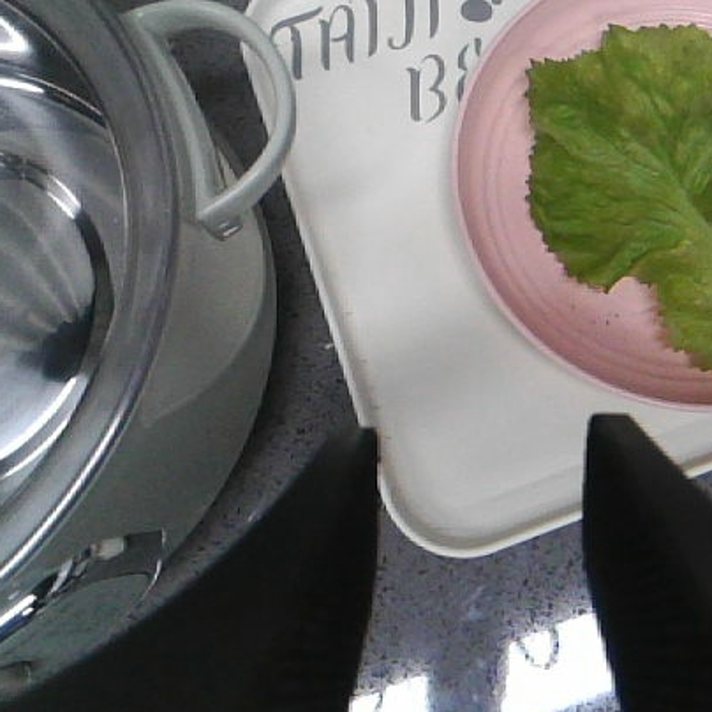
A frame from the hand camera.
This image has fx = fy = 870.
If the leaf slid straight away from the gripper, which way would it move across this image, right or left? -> Right
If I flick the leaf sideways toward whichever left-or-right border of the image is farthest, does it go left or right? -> Left
